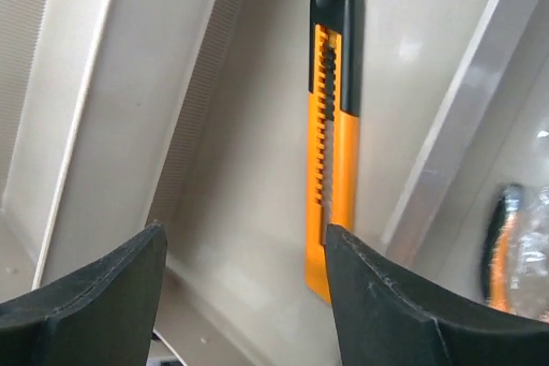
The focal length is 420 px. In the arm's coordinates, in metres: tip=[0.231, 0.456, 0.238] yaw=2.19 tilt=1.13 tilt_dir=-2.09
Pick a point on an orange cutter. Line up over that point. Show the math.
Orange cutter: pixel (337, 2)
Spot straight below the gripper: (441, 229)
Error right in the image ≈ 0.005 m, ignoring height (the point only appears left of the landing spot because of the viewpoint)
Error up in the image ≈ 0.111 m
Image right, in the arm's axes = (cos(yaw), sin(yaw)) = (cos(2.19), sin(2.19)) = (-0.580, 0.814)
Image up, in the arm's axes = (-sin(yaw), cos(yaw)) = (-0.814, -0.580)
Move = error right * image right + error up * image up = 0.005 * (-0.580, 0.814) + 0.111 * (-0.814, -0.580) = (-0.093, -0.060) m
New position = tip + move = (0.231, 0.456) + (-0.093, -0.060) = (0.138, 0.396) m
Length of the move = sqrt((-0.093)^2 + (-0.060)^2) = 0.111 m
Lined up before moving (within 0.02 m)? 0.111 >= 0.02, so no
